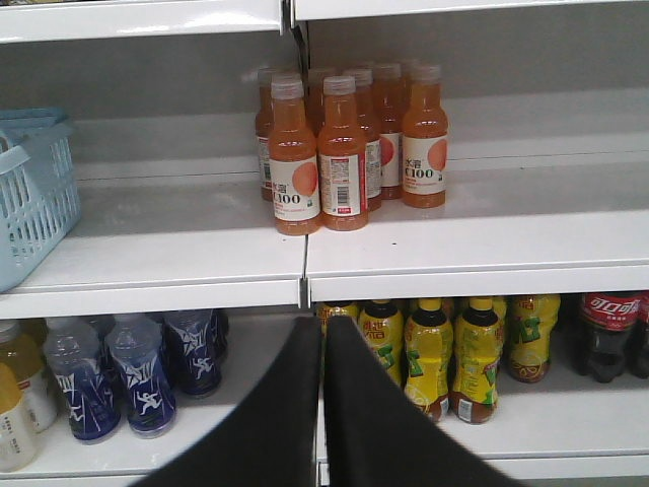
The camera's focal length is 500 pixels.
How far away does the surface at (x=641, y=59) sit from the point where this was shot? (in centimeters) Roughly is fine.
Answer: Its depth is about 79 cm.
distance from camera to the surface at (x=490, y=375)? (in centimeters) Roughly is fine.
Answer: I'd say 70 cm.
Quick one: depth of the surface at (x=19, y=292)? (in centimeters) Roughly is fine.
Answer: It's 57 cm away.
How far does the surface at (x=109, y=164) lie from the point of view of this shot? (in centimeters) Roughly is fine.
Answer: Maybe 88 cm.
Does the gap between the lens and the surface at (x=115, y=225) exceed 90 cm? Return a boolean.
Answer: false
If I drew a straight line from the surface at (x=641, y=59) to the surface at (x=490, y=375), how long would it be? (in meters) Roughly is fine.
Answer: Just about 0.55 m.
